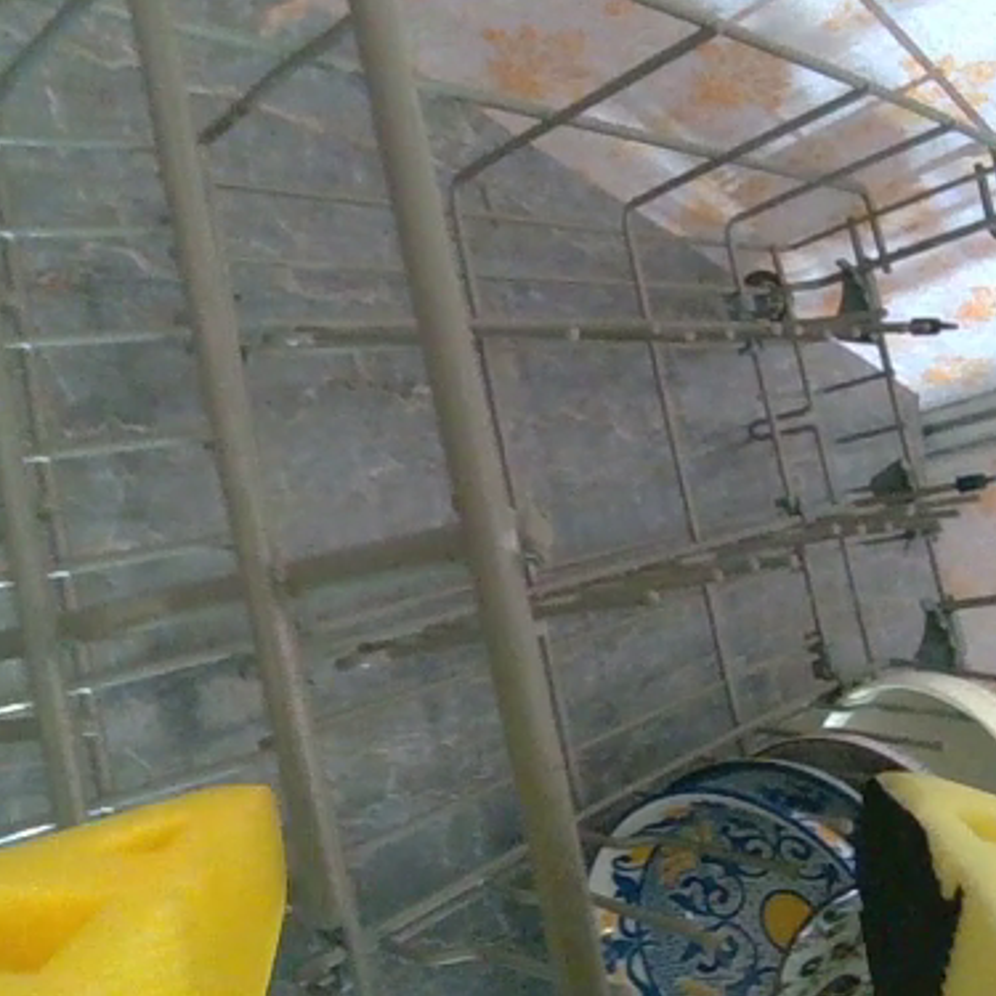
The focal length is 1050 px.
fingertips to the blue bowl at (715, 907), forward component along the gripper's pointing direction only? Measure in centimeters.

About 20.2 cm along the axis.

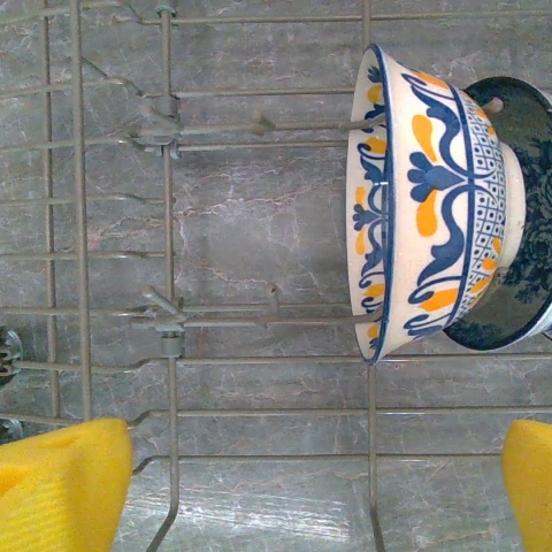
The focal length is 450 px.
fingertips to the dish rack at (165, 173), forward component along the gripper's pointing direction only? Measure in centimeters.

About 20.3 cm along the axis.

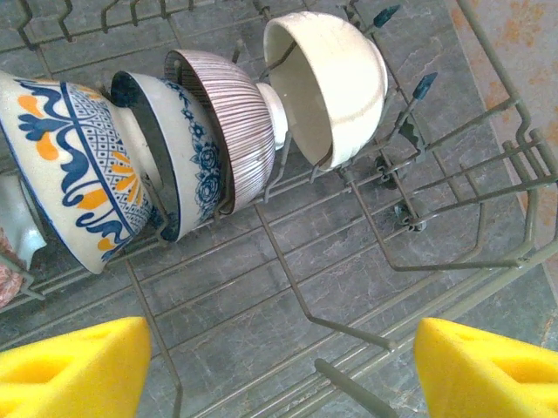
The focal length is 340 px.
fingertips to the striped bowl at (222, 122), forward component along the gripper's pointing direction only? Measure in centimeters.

About 11.4 cm along the axis.

